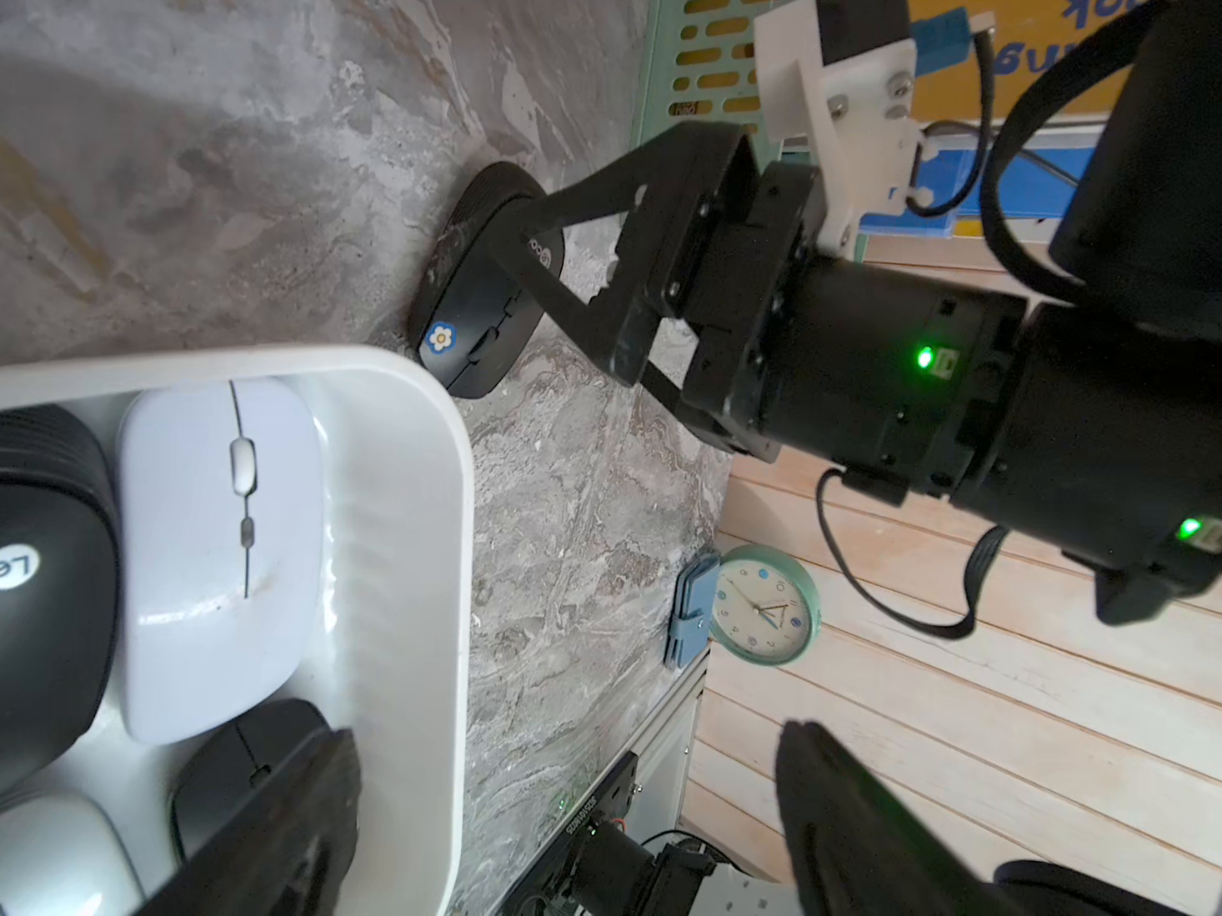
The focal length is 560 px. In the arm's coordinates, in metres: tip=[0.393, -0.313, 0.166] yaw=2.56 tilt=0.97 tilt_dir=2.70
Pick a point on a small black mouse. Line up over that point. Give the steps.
Small black mouse: pixel (244, 751)
Spot straight below the gripper: (219, 530)
Gap right in the picture ≈ -0.003 m
Gap up in the picture ≈ -0.085 m
Picture right, in the arm's axes = (cos(yaw), sin(yaw)) = (cos(2.56), sin(2.56)) = (-0.836, 0.549)
Picture up, in the arm's axes = (-sin(yaw), cos(yaw)) = (-0.549, -0.836)
Move = gap right · picture right + gap up · picture up = -0.003 · (-0.836, 0.549) + (-0.085) · (-0.549, -0.836) = (0.049, 0.069) m
Goal = tip + move = (0.393, -0.313) + (0.049, 0.069) = (0.442, -0.244) m
Distance to move = √(0.049² + 0.069²) = 0.085 m
Already lined up (within 0.02 m)? 0.085 ≥ 0.02, so no
